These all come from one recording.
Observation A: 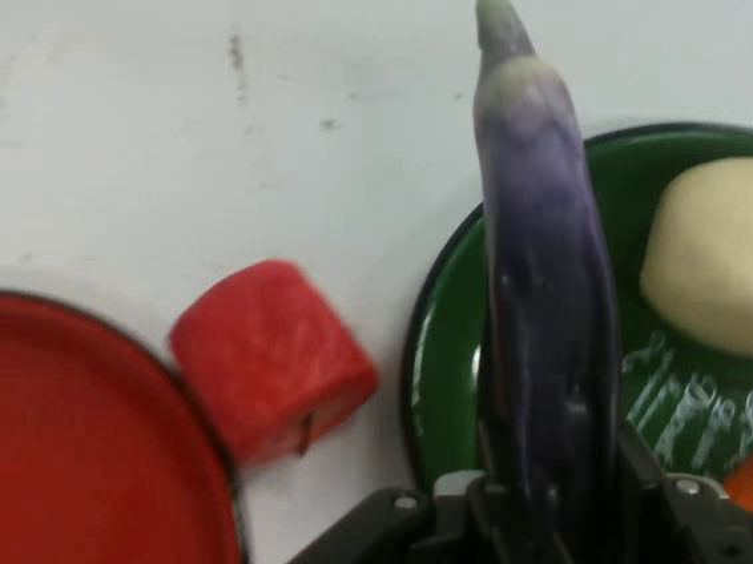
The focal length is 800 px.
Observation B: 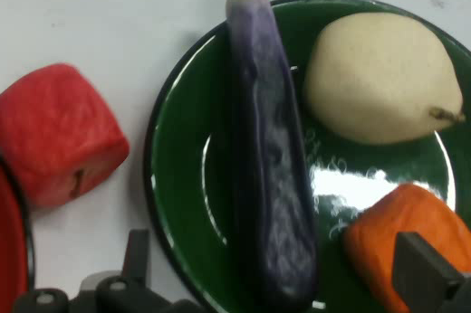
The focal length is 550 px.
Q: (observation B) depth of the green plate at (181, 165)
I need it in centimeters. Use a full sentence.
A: Along the camera's viewing axis, the green plate at (181, 165) is 31.7 centimeters out.
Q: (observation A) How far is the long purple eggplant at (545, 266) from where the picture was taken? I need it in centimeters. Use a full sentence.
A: From the lens, the long purple eggplant at (545, 266) is about 15.7 centimeters away.
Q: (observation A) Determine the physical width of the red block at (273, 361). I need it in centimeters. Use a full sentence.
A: The red block at (273, 361) has a width of 5.8 centimeters.
